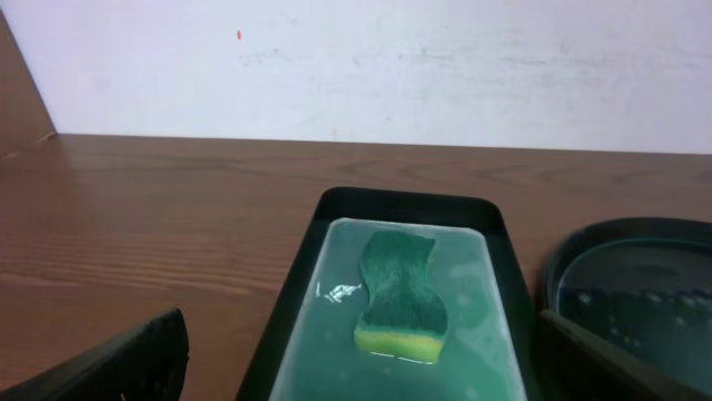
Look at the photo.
Query: What forward advance puts the fingertips level with the green sponge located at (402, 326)?
(1) 4.8 inches
(2) 2.8 inches
Result: 1
Query: From the jaws, how far left or right is the green sponge?
(1) left by 1.2 inches
(2) right by 1.2 inches
Result: 2
